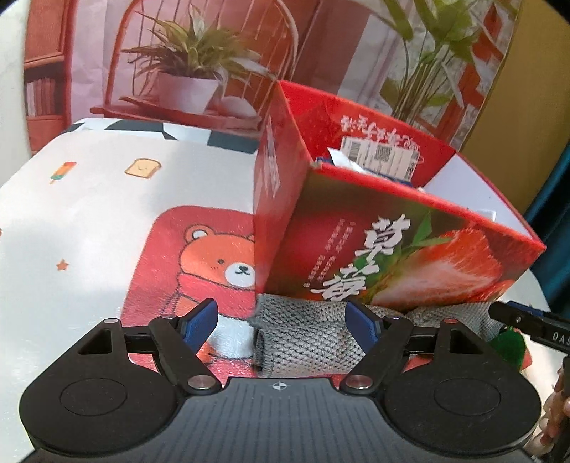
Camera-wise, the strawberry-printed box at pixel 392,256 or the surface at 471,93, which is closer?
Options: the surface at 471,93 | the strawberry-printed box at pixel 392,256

the strawberry-printed box at pixel 392,256

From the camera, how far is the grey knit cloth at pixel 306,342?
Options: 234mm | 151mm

151mm

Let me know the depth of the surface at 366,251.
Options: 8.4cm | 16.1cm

16.1cm

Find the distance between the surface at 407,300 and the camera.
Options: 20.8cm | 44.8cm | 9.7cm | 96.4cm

20.8cm

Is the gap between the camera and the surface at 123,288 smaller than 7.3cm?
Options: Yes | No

No

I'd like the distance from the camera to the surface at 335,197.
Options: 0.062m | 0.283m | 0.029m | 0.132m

0.132m

